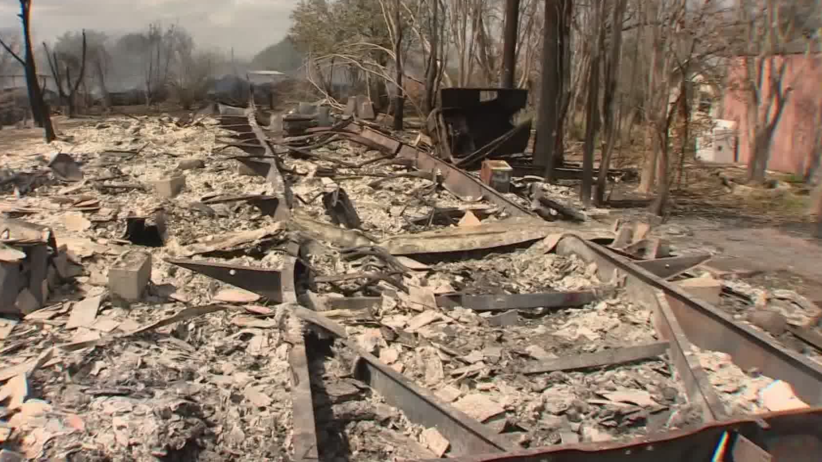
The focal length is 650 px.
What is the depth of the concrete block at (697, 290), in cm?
505.5
